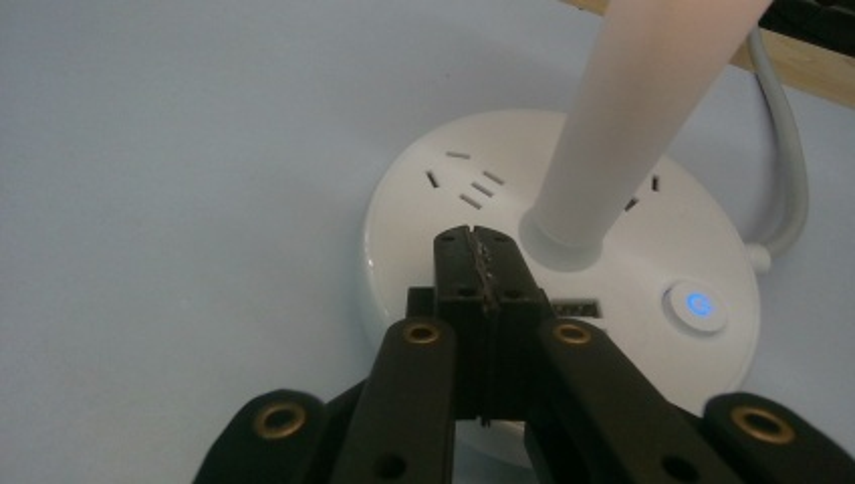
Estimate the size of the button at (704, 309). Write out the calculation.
Real size ≈ 1.6 cm
Edge pixels: (667, 294), (727, 318)
Apparent size = √((727 - 667)² + (318 - 294)²) = 65 px
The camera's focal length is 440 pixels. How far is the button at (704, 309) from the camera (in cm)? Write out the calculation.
Distance from the camera = focal length × real size / apparent size = 440 × 1.6 / 65 = 10.8 cm
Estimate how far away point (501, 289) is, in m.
0.079
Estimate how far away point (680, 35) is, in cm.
6.7
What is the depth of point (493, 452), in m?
0.096
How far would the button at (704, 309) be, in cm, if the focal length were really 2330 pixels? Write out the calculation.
Distance from the camera = focal length × real size / apparent size = 2330 × 1.6 / 65 = 57.4 cm
